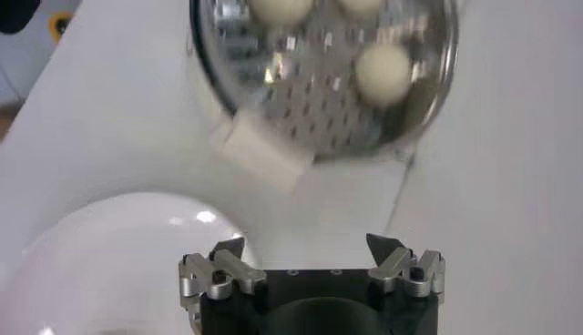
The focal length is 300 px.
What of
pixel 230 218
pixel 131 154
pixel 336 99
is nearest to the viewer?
pixel 336 99

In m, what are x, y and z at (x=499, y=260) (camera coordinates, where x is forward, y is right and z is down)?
(0.410, 0.284, 0.121)

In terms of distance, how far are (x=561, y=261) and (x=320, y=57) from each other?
37.8 centimetres

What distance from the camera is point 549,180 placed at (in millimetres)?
401

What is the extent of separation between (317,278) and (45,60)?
96.4cm

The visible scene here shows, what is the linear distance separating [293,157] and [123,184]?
25.7cm

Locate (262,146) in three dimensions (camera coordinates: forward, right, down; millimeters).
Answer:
(273, -28, -24)

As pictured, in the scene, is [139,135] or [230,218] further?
[230,218]

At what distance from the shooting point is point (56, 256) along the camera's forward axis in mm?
355

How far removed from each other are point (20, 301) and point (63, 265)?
5.3 cm

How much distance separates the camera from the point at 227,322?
128mm

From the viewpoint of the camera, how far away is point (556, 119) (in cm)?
42.5

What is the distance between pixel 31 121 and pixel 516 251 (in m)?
0.639

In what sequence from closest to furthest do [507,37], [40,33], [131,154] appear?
[131,154] → [507,37] → [40,33]

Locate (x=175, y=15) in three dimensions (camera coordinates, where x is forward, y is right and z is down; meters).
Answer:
(0.422, -0.168, -0.224)

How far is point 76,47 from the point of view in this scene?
0.375 meters

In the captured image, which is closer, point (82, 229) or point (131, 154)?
point (82, 229)

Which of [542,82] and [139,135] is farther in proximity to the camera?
[542,82]

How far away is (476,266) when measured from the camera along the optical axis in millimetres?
430

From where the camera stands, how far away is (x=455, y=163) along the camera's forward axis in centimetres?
53.1

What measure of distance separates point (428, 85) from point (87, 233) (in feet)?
1.497

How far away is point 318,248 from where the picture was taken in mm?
529

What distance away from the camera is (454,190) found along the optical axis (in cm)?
51.0
